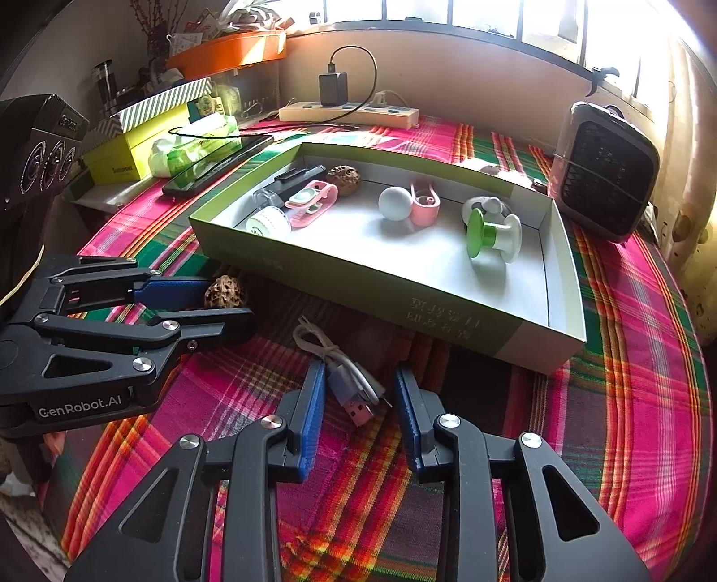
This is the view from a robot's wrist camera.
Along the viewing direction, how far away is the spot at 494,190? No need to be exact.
20 centimeters.
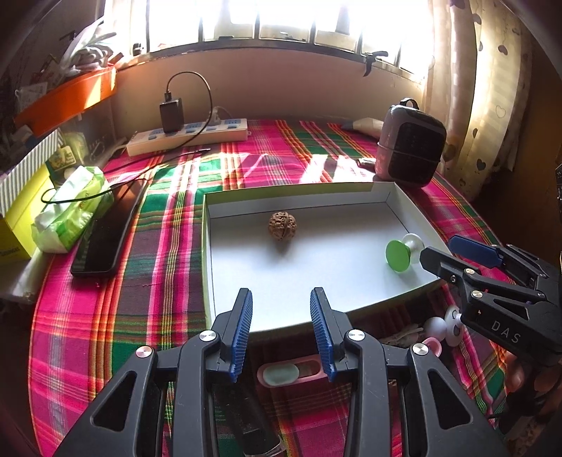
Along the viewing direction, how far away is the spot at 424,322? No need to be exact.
17 centimeters.
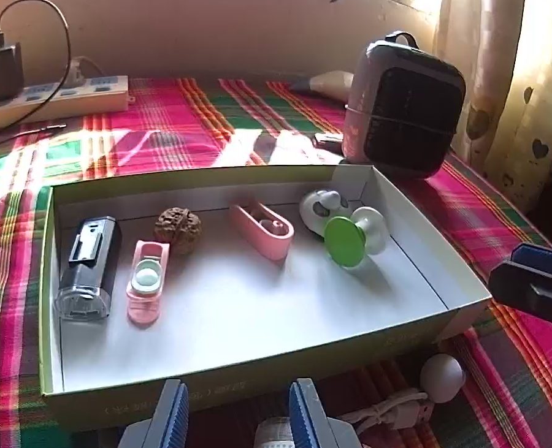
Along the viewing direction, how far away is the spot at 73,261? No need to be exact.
17 centimeters.
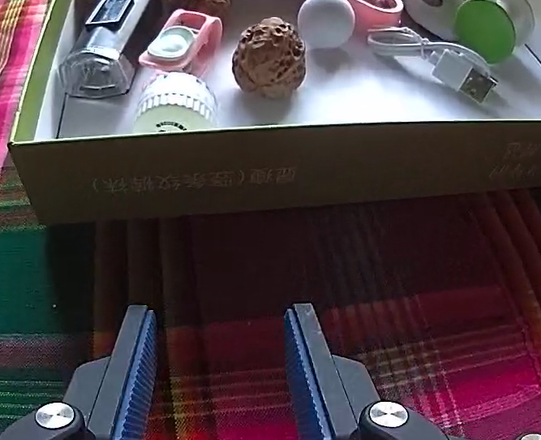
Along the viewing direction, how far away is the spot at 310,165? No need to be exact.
14 centimeters.
